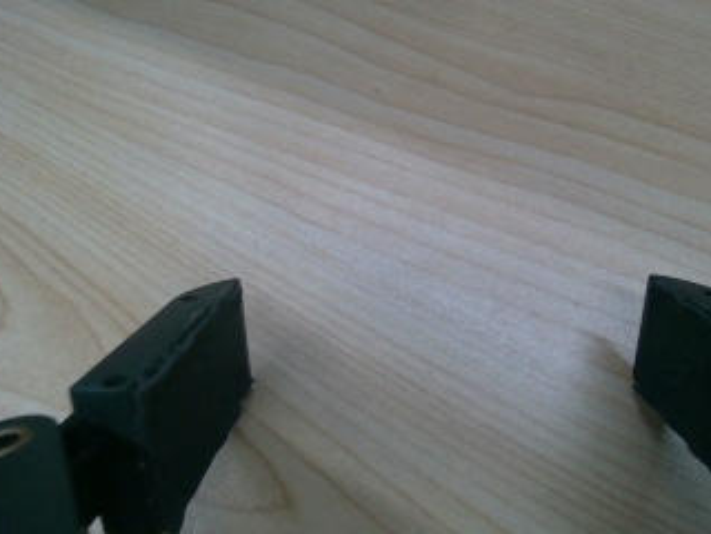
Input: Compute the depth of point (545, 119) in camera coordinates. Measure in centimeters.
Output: 13.3 cm
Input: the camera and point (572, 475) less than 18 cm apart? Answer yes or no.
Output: Yes
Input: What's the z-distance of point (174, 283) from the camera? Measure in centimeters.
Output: 11.6 cm
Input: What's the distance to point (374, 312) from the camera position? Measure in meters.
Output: 0.109 m
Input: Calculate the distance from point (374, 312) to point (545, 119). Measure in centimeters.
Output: 7.6 cm
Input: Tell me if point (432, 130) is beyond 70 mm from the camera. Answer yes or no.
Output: Yes
